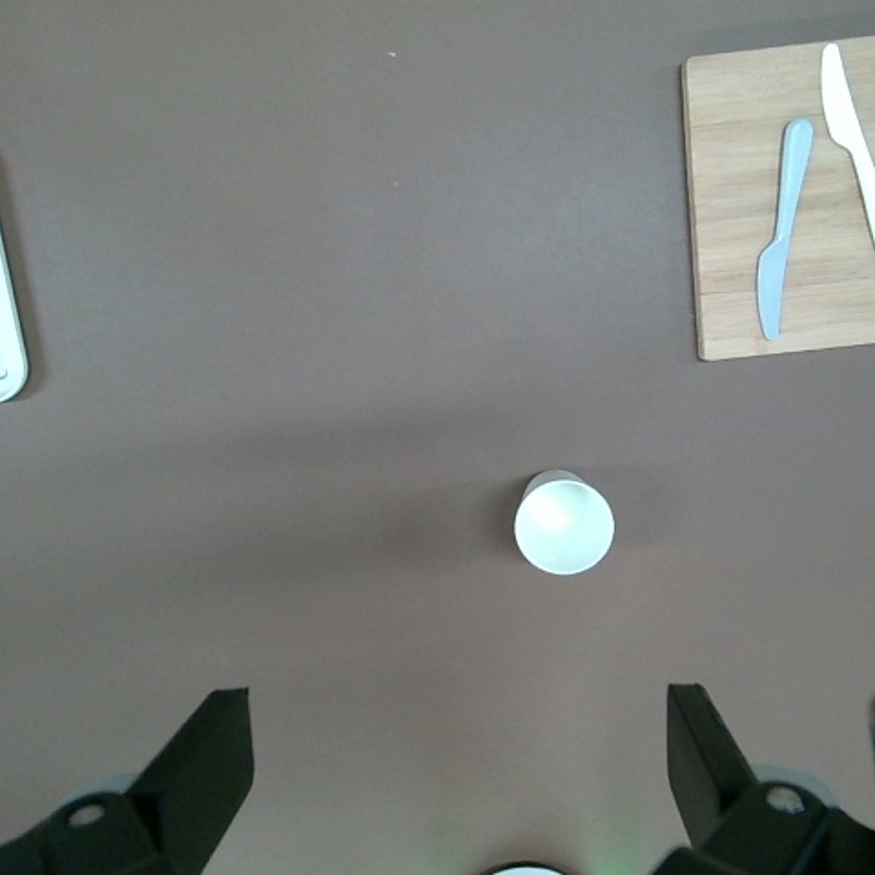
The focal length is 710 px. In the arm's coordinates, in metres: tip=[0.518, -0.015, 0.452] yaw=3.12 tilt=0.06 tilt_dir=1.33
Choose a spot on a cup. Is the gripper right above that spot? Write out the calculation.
Cup: pixel (564, 524)
Going straight down, the gripper lands at: (495, 416)
Error right in the picture: about 0.054 m
Error up in the picture: about -0.075 m
Picture right, in the arm's axes = (cos(yaw), sin(yaw)) = (cos(3.12), sin(3.12)) = (-1.000, 0.022)
Picture up, in the arm's axes = (-sin(yaw), cos(yaw)) = (-0.022, -1.000)
Move = error right * picture right + error up * picture up = 0.054 * (-1.000, 0.022) + (-0.075) * (-0.022, -1.000) = (-0.052, 0.076) m
Target = tip + move = (0.518, -0.015) + (-0.052, 0.076) = (0.466, 0.061) m
Distance to move = sqrt((-0.052)^2 + 0.076^2) = 0.092 m
Lined up (within 0.02 m)? 0.092 >= 0.02, so no
